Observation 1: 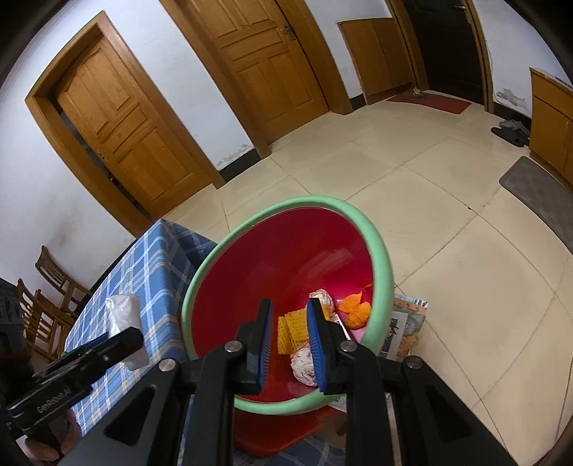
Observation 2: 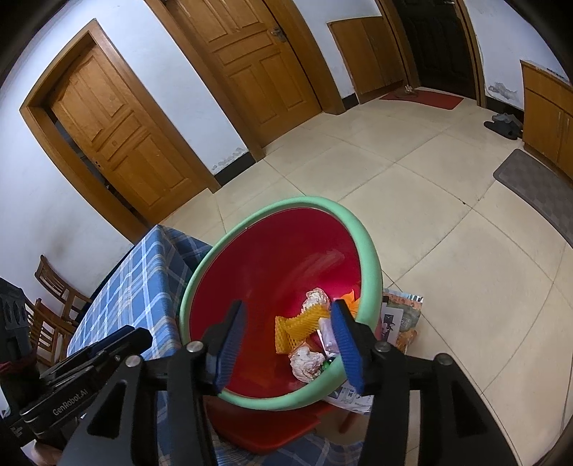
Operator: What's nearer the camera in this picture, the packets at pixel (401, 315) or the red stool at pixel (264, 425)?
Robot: The closer one is the red stool.
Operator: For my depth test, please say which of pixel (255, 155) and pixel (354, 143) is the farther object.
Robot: Pixel (255, 155) sits farther back.
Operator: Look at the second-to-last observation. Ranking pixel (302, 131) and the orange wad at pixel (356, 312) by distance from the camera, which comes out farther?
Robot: Pixel (302, 131) is more distant.
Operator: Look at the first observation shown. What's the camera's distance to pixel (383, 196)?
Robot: About 36.6 inches from the camera.
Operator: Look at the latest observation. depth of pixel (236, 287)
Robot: Pixel (236, 287) sits about 13.3 inches away.
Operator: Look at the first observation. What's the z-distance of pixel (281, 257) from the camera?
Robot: The camera is 13.5 inches from pixel (281, 257).
